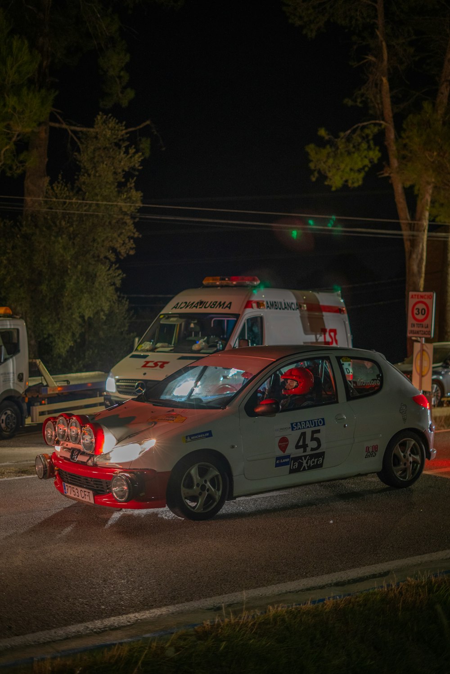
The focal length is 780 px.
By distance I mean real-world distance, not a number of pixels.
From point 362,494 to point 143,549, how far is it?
3.01 m

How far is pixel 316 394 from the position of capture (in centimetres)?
809

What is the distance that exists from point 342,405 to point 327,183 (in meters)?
18.9

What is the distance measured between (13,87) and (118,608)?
1655 cm

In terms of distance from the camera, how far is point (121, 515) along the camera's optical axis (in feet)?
24.7

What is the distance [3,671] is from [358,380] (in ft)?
17.7

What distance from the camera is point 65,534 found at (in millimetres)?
6781

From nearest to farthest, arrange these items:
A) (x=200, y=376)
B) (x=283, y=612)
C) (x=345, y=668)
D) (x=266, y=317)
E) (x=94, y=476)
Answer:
(x=345, y=668) → (x=283, y=612) → (x=94, y=476) → (x=200, y=376) → (x=266, y=317)

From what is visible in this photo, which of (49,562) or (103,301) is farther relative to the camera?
(103,301)

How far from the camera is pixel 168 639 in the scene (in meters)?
4.32

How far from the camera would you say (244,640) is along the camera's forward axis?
424 cm

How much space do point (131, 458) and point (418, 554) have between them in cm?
258

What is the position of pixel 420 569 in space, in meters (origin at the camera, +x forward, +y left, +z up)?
(5.75, -1.45, -1.72)

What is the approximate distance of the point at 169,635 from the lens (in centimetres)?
440

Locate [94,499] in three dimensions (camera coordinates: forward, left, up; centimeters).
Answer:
(700, 118, -146)

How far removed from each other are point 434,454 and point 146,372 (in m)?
6.17

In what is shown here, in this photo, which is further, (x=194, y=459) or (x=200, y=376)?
(x=200, y=376)

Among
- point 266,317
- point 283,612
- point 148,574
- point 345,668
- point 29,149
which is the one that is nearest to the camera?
point 345,668

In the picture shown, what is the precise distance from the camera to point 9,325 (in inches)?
545

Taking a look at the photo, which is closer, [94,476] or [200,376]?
[94,476]

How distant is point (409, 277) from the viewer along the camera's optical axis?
2595cm

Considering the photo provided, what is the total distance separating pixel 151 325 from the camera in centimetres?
1523

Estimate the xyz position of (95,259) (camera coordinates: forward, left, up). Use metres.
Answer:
(25.67, 4.27, 2.55)
